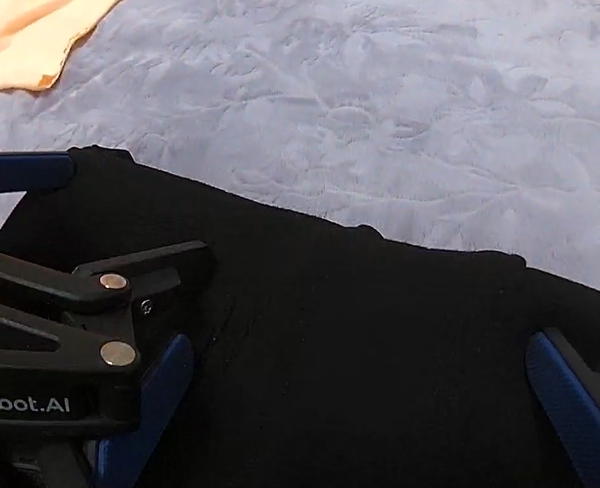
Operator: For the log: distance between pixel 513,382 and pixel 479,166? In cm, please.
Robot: 11.1 centimeters
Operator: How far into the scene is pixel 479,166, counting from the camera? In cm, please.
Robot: 17.1 centimeters
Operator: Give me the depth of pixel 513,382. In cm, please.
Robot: 9.6 centimeters
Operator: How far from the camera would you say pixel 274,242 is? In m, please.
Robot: 0.132 meters
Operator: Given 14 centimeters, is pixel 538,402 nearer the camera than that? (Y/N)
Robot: Y
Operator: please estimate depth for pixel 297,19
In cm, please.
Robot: 25.4 centimeters
